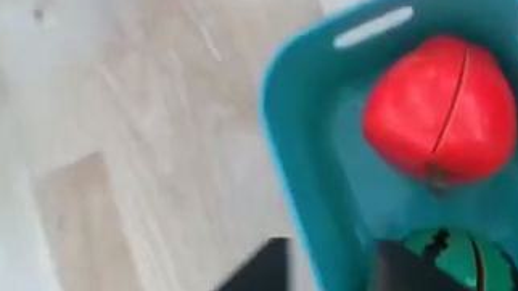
open gripper how much for the red toy fruit in cm? 5.3 cm.
Report the depth value at the teal tupperware. Answer in cm. 23.8 cm.
What's the distance from my viewpoint to the red toy fruit in cm? 17.9 cm.
